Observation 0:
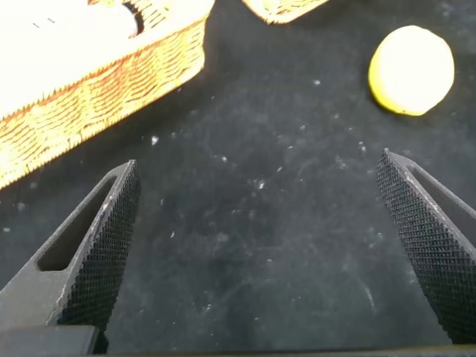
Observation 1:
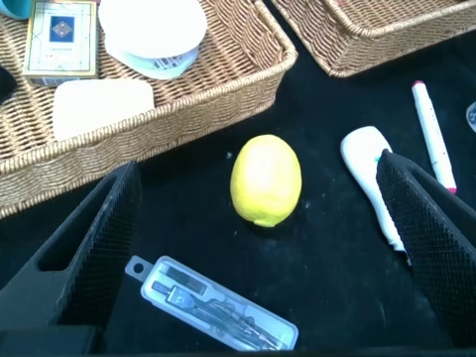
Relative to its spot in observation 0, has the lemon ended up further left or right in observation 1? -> left
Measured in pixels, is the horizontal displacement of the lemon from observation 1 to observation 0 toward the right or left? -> right
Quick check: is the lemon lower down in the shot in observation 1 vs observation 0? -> yes
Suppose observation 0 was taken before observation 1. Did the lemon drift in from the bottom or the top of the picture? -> the top
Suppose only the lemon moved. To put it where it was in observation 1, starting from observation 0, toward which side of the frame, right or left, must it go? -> left
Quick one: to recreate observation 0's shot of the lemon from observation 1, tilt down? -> yes
